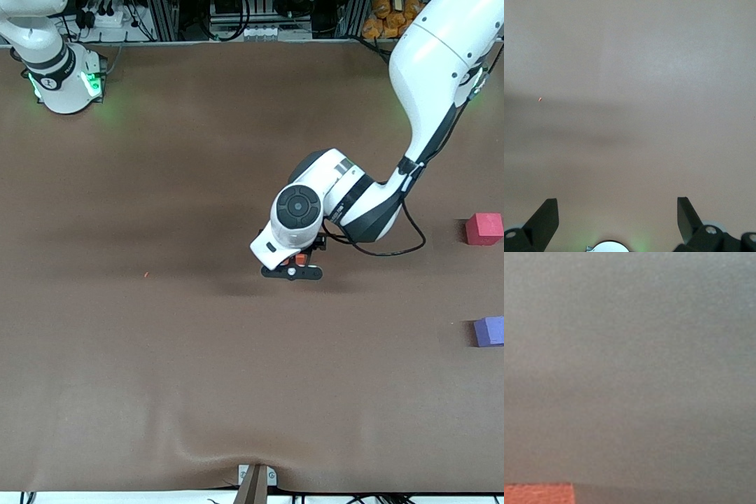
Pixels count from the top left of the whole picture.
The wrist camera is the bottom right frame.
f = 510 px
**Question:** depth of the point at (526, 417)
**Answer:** roughly 18.3 centimeters

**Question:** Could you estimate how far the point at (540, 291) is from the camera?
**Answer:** roughly 17.5 centimeters

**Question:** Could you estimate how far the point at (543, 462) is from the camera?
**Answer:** roughly 18.7 centimeters

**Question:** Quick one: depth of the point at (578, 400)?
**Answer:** roughly 18.5 centimeters

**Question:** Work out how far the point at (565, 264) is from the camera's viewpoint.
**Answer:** roughly 17.5 centimeters

